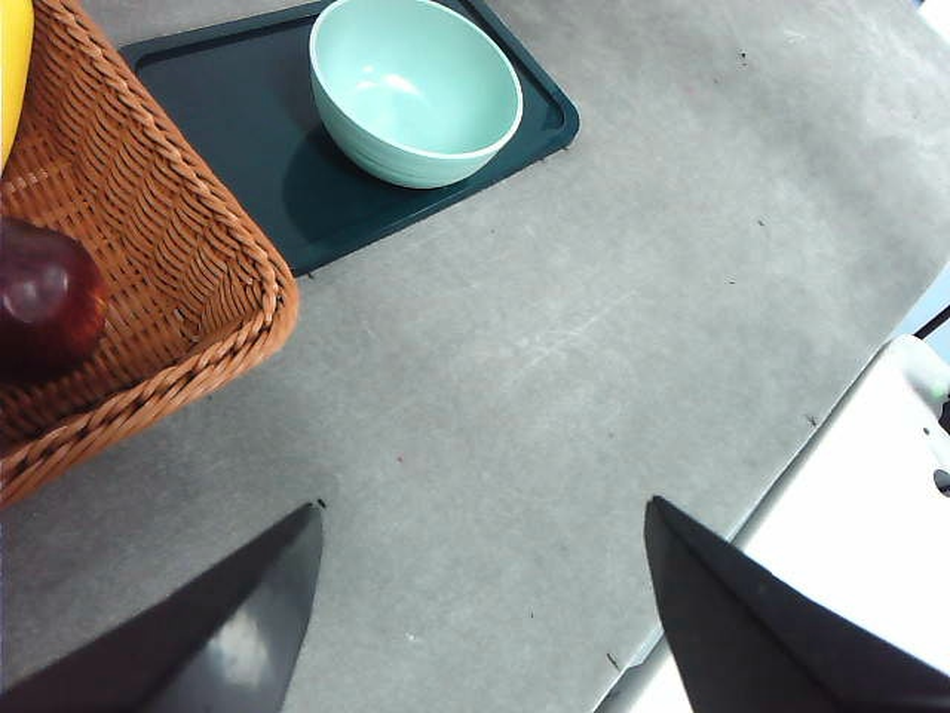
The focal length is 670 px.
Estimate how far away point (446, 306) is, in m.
0.384
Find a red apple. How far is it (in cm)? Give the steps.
Location: (51, 281)
Opposite edges: (52, 230), (52, 378)
Size in pixels = 378 - 230 = 148 px
True size: about 5.8 cm
Distance from the camera = focal length * true size / size in pixels = 670 * 5.8 / 148 = 26.3 cm
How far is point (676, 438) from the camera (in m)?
0.401
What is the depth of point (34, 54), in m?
0.317
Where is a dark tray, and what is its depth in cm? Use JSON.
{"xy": [232, 82], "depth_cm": 39.5}
